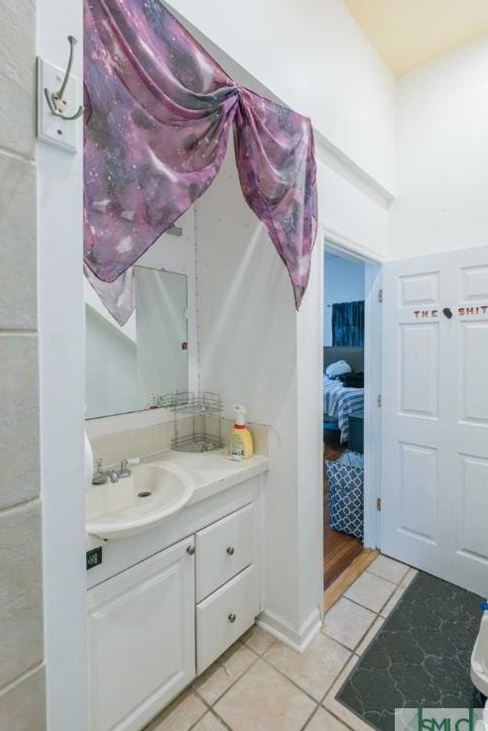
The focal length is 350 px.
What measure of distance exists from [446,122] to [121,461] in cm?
265

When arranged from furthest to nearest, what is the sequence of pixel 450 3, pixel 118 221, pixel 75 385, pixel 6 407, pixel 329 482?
pixel 329 482 > pixel 450 3 > pixel 118 221 > pixel 75 385 > pixel 6 407

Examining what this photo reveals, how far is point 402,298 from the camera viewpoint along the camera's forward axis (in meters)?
2.21

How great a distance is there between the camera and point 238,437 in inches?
65.8

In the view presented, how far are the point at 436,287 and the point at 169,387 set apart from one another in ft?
5.45

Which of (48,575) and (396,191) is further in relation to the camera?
(396,191)

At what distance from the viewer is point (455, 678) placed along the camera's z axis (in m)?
1.44

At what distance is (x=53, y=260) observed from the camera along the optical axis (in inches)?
19.4

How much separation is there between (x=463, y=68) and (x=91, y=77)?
2.30 m

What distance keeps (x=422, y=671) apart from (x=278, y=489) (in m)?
0.96

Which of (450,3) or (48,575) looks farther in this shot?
(450,3)

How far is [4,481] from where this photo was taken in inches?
17.1

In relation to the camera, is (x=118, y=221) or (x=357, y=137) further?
(x=357, y=137)

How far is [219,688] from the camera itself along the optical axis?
4.58 ft

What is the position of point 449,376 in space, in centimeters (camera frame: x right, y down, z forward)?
(119, 7, 201)

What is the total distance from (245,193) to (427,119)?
67.3 inches

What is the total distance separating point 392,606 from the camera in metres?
1.86

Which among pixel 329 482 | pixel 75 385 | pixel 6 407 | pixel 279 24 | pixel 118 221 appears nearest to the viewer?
pixel 6 407

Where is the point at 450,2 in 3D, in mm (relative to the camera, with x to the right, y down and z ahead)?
(1041, -1831, 1768)

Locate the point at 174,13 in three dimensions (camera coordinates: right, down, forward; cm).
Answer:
(-21, -103, 102)

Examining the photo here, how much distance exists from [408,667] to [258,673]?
65 cm

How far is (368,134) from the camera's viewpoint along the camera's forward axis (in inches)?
78.5

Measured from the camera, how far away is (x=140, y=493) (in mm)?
1464
